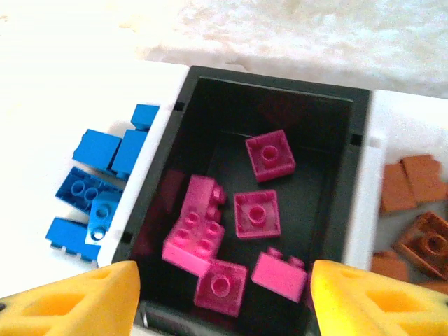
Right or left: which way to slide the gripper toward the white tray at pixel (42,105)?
It's left for the white tray at pixel (42,105).

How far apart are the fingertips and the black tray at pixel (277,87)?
Around 0.125 m to the black tray at pixel (277,87).

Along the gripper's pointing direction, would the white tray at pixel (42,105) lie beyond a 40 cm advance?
No.

